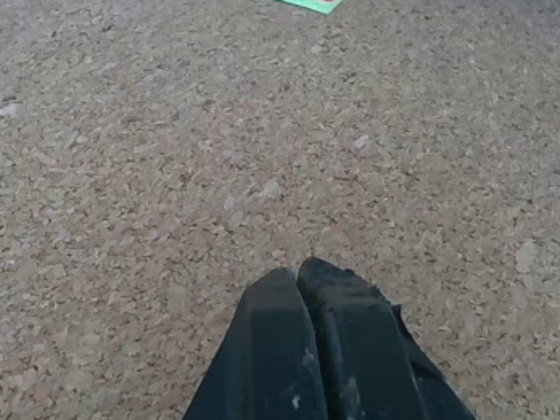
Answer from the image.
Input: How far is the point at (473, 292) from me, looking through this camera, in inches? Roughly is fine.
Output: 4 inches
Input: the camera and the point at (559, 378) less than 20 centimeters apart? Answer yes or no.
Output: yes
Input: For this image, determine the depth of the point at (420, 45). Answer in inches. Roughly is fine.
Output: 6 inches
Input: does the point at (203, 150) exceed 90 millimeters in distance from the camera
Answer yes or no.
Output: yes
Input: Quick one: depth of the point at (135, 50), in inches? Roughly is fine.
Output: 6 inches
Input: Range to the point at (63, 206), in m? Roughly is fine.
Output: 0.12 meters
